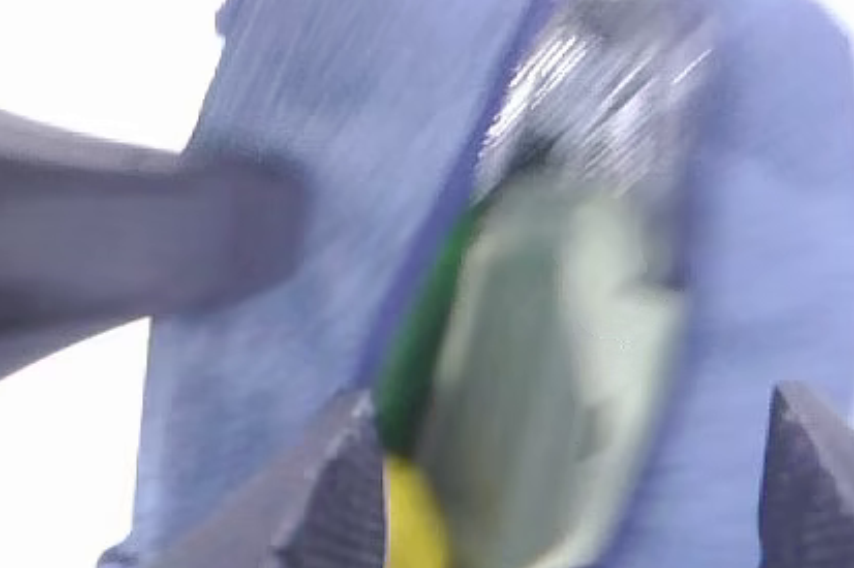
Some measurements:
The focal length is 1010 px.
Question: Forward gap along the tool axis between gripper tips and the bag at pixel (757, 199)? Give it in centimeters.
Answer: About 3.4 cm.

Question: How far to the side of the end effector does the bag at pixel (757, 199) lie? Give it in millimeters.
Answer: Right 28 mm.

